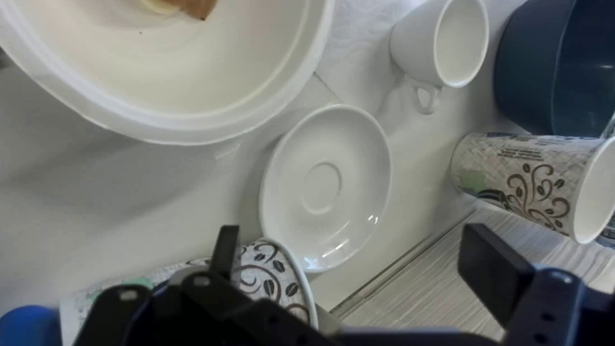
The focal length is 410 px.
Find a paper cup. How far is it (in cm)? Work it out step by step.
Position in the image: (550, 178)
Edges: (538, 223), (540, 136)
Size in the image = sqrt((540 - 538)^2 + (223 - 136)^2) = 87 px
Actual size ≈ 7.3 cm
Depth = focal length * actual size / size in the image = 410 * 7.3 / 87 = 34.4 cm
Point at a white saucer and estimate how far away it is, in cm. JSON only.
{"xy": [329, 172], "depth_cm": 30.2}
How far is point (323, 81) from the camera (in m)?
0.28
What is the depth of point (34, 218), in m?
0.20
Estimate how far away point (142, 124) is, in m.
0.17
